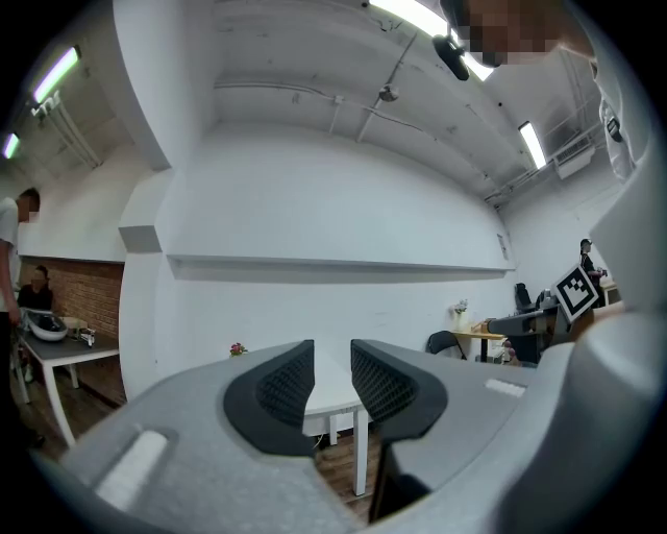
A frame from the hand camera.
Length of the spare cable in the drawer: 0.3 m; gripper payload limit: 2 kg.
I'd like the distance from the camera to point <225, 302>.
About 1019mm

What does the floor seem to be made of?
The floor seems to be made of wood or wood-look planks.

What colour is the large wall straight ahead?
White

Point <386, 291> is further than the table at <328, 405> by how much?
About 927mm

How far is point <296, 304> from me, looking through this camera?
About 1176mm

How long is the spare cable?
0.3 m

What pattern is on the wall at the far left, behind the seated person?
Brick pattern

